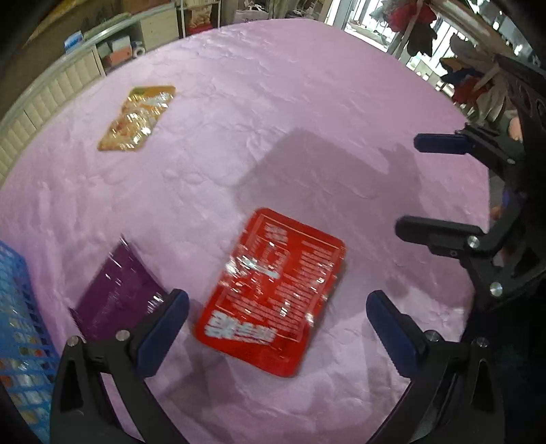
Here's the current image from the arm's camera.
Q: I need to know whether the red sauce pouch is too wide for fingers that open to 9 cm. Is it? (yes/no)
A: no
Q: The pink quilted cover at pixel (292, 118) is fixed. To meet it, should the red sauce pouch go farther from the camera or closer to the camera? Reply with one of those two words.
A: farther
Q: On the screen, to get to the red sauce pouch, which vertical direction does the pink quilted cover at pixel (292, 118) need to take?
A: down
